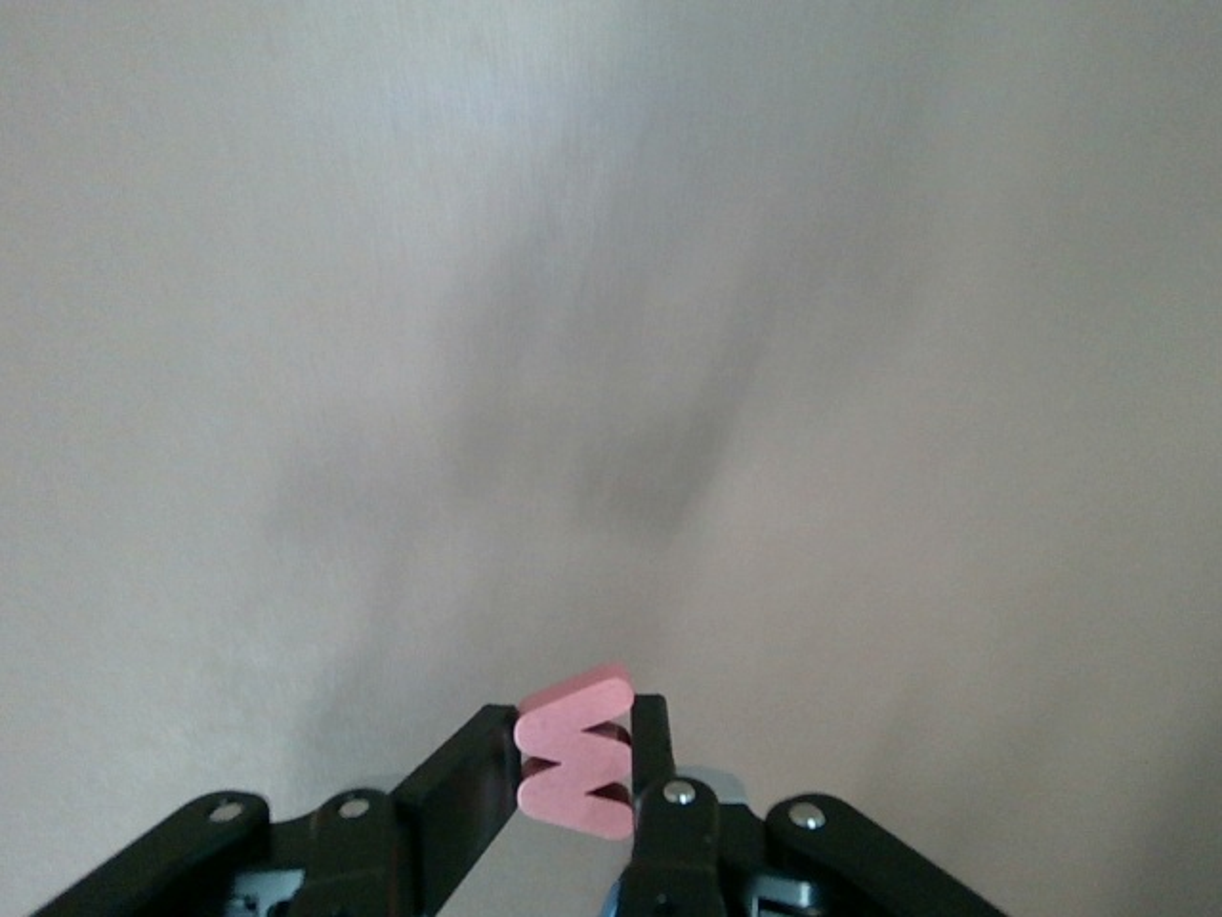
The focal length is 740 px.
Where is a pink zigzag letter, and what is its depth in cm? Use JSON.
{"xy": [575, 751], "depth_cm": 14.9}
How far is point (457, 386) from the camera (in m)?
0.213
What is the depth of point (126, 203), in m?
0.191
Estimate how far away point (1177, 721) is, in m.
0.281
